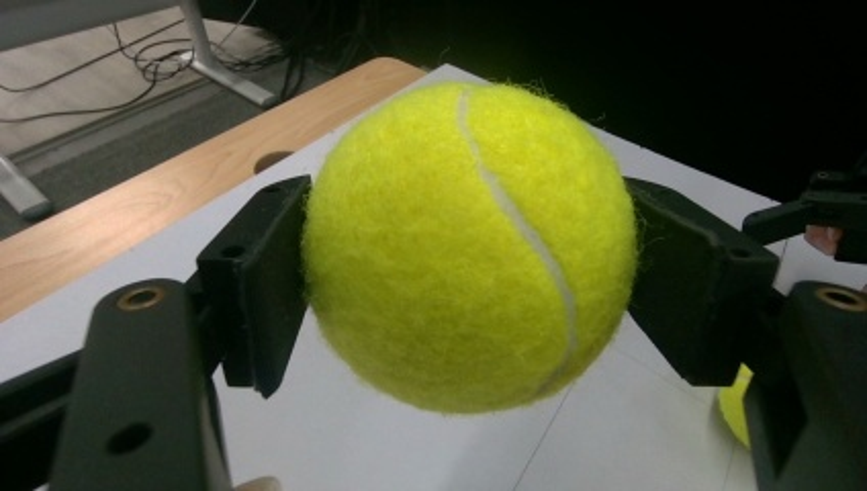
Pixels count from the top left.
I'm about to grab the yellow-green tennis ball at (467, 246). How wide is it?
The width across the yellow-green tennis ball at (467, 246) works out to 6.7 centimetres.

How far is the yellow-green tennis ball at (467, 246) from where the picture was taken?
The z-distance from the camera to the yellow-green tennis ball at (467, 246) is 7.4 centimetres.

